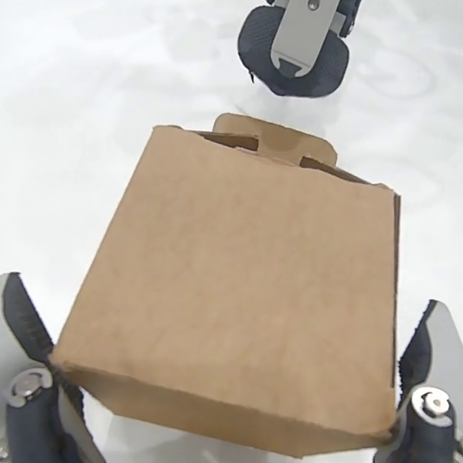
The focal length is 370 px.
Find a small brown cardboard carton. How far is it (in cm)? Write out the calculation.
Pixel: (244, 290)
Edges: (100, 246), (396, 317)
Apparent size = √((396 − 100)² + (317 − 246)²) = 304 px
True size ≈ 8.0 cm
Distance from the camera = focal length × true size / apparent size = 370 × 8.0 / 304 = 9.7 cm
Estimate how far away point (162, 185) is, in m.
0.108
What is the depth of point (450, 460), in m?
0.073
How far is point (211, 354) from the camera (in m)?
0.085
